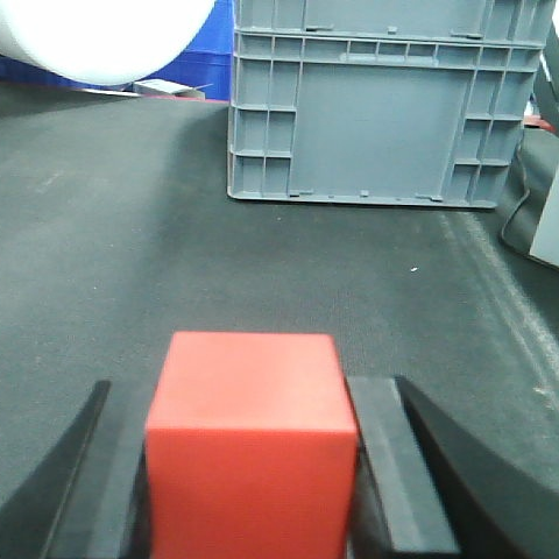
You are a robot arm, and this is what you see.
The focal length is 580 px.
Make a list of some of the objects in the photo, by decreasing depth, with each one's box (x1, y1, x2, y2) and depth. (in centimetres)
- blue plastic crate: [148, 0, 233, 100]; 159.6 cm
- gray plastic crate: [228, 33, 540, 207]; 78.0 cm

